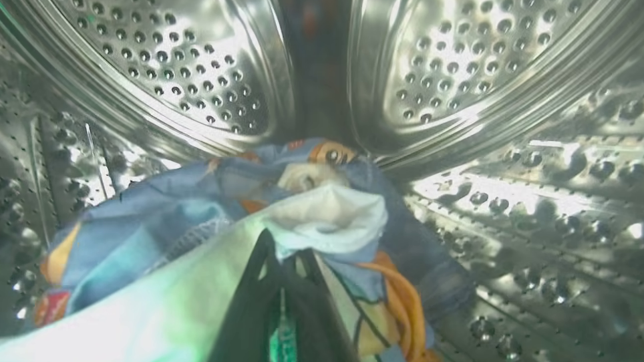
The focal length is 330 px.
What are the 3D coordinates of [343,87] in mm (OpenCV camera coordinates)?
(19, -88, 311)

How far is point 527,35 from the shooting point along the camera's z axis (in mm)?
277

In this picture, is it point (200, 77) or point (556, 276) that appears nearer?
point (556, 276)

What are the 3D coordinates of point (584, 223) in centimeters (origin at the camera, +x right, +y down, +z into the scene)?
(17.4, 2.8, 23.1)

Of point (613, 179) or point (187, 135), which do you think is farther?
point (187, 135)

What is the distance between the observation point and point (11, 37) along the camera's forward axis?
240 mm

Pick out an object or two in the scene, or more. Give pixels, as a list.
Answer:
- clothes (143, 230)

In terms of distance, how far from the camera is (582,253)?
222mm

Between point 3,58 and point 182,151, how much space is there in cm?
16.2

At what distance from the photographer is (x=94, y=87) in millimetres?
288

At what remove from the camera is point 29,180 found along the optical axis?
0.711 feet

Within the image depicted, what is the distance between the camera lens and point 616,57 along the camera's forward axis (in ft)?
0.851

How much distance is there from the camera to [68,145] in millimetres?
251

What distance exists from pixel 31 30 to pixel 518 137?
17.10 inches

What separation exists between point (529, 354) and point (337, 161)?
16.2 cm

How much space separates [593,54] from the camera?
10.58 inches

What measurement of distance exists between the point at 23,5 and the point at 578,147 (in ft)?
1.509

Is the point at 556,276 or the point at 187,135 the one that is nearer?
the point at 556,276
